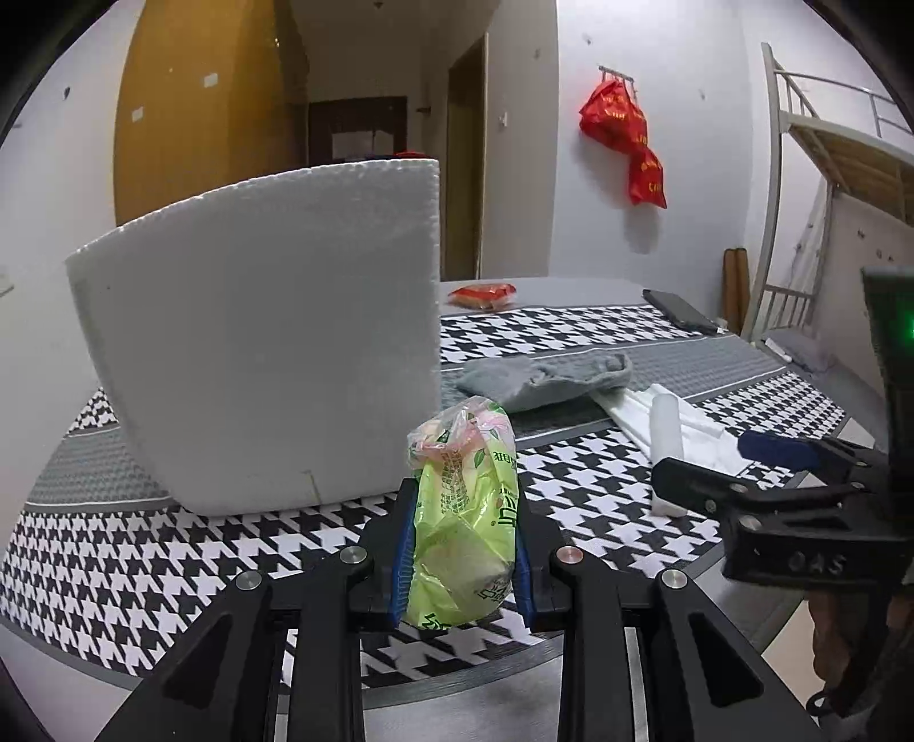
For a two-finger grasp, how wide is the crinkly light-green plastic tissue packet, in millimetres? Leave out the unit. 30
When you look at this photo, can you tell me which of the two, the crinkly light-green plastic tissue packet or the large white foam box, is positioned farther away from the camera that took it? large white foam box
I want to know how far the black-and-white houndstooth tablecloth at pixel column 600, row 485 is from the large white foam box at pixel column 257, row 354. (in millimetres) Leave out the unit. 191
